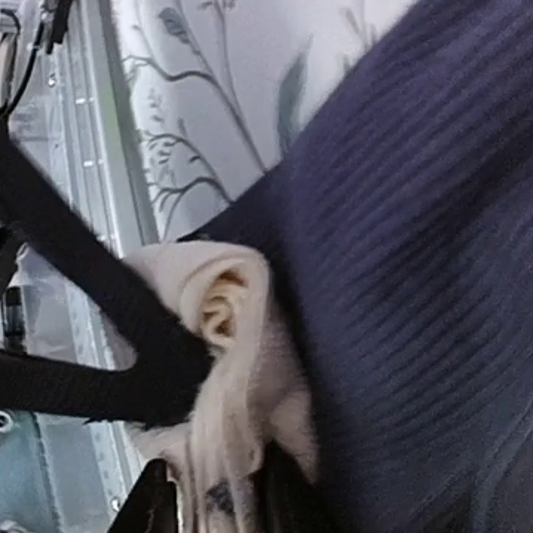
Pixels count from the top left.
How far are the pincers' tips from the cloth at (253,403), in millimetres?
21 mm
